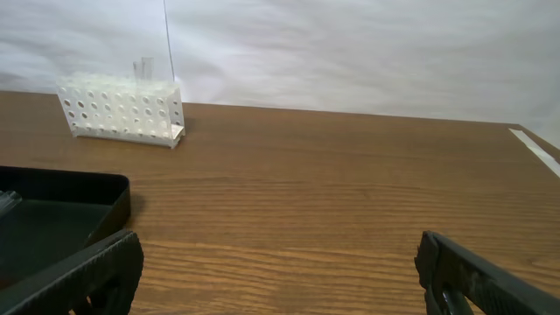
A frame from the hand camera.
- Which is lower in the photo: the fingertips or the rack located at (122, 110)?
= the fingertips
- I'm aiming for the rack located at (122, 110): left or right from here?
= left
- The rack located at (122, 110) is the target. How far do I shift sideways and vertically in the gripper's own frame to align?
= left by 24.8 centimetres, down by 6.8 centimetres
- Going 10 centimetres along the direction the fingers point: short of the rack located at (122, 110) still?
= yes
